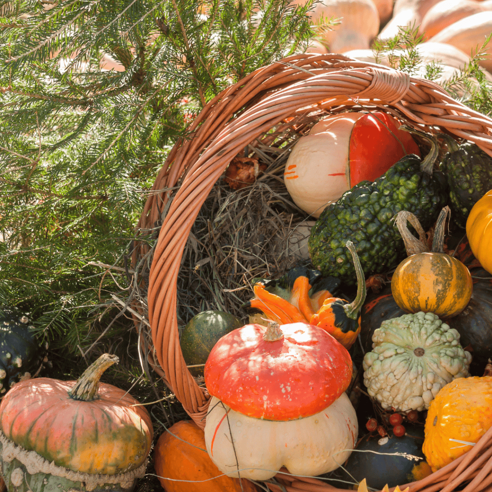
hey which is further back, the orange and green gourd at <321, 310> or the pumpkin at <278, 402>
The orange and green gourd
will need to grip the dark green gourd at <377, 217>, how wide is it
101 mm
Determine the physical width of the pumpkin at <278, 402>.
148 mm
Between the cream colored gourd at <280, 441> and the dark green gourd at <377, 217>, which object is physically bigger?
The dark green gourd
